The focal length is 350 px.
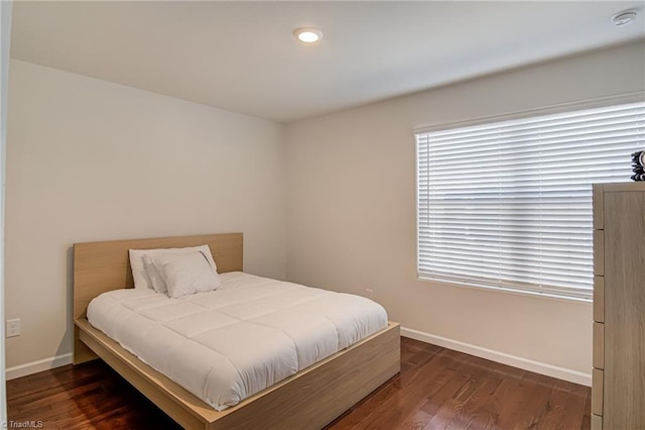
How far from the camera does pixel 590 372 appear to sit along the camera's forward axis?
2570mm

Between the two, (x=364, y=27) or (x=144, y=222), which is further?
(x=144, y=222)

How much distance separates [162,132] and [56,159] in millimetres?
931

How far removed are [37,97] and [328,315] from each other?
280 cm

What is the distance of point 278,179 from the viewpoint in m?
4.64

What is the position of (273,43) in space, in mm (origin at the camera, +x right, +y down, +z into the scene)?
(-331, -1155, 2373)

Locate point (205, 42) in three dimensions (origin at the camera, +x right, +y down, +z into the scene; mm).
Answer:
(-789, -1155, 2357)

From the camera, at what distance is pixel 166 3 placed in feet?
6.24

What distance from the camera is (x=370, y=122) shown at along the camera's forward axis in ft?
12.4

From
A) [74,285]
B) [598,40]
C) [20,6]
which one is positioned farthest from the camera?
[74,285]

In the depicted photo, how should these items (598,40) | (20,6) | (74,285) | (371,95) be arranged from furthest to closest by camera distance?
(371,95) → (74,285) → (598,40) → (20,6)

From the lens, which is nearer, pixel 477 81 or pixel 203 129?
pixel 477 81

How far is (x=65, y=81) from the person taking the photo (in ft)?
9.45

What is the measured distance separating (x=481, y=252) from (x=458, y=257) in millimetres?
214

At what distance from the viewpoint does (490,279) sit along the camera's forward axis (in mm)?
3023

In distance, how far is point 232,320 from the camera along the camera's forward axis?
228 cm

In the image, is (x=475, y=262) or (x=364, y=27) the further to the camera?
(x=475, y=262)

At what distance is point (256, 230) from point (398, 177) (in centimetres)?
188

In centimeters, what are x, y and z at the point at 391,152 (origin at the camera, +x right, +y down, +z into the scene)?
(72, -64, 363)

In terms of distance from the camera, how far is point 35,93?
274 cm

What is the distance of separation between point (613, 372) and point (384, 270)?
6.98ft

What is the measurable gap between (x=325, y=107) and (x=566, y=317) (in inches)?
116

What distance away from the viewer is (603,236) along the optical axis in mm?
1802
